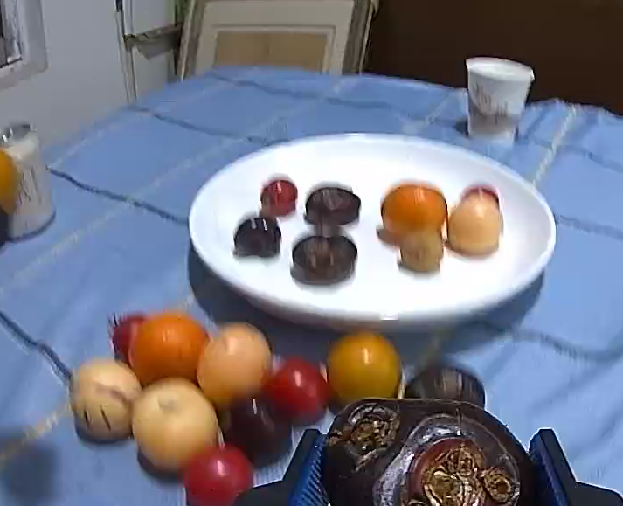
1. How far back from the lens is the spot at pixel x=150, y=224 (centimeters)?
43.9
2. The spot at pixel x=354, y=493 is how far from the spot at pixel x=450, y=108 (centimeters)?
61.9
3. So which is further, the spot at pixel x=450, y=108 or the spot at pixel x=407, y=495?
spot at pixel x=450, y=108
